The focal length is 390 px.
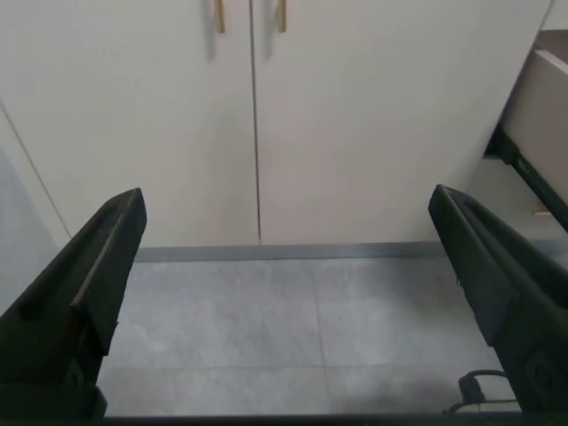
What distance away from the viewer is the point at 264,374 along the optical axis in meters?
0.780

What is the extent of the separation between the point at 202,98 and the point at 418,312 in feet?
2.154

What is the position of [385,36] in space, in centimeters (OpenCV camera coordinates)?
(14.9, -26.3, 58.0)

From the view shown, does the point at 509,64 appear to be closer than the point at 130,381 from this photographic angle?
Yes

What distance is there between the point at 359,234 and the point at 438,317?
0.840ft

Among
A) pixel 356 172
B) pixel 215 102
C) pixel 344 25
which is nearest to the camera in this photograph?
pixel 344 25

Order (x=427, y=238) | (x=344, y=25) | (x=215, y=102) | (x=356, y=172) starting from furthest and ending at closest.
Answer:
(x=427, y=238) > (x=356, y=172) > (x=215, y=102) > (x=344, y=25)

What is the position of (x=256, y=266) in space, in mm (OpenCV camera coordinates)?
(-75, 141, 1001)

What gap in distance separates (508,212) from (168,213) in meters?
0.729

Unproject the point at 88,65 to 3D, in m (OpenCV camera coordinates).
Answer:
(-0.306, -0.230, 0.580)

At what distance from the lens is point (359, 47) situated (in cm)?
59.0

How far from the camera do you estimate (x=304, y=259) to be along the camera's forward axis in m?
1.014

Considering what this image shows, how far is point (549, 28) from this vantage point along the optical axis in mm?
587

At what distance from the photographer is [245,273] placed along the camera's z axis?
982 mm

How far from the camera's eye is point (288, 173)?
75.3 cm

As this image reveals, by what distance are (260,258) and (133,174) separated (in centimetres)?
41.1

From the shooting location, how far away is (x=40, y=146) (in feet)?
2.203

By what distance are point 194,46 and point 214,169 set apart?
0.234 meters

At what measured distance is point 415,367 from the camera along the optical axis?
2.611 feet

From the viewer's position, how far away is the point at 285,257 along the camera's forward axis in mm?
1011

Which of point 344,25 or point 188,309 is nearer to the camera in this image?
point 344,25

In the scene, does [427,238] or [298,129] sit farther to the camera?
[427,238]

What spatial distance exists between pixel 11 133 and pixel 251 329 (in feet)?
2.015
